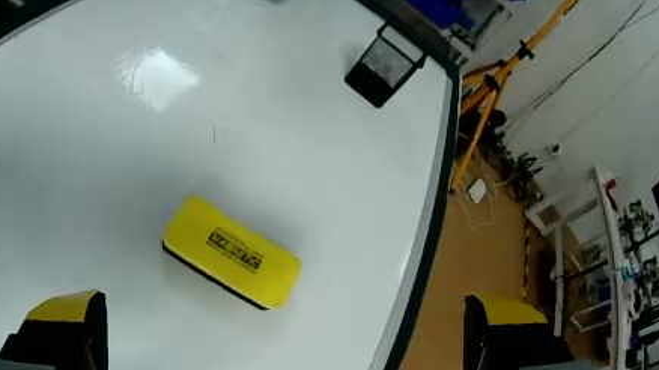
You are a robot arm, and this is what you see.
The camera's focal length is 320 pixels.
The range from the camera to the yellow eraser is 23.6 centimeters.
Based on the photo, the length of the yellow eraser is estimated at 10.8 centimeters.
